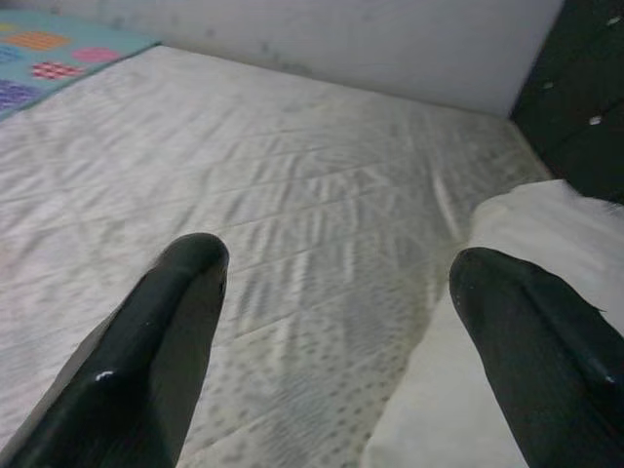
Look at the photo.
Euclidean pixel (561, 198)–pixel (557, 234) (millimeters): 158
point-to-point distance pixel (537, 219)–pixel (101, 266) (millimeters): 606
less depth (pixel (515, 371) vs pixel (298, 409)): pixel (515, 371)
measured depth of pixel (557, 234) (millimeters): 512
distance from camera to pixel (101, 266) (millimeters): 538
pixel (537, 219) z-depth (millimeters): 551
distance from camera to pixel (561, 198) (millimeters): 634
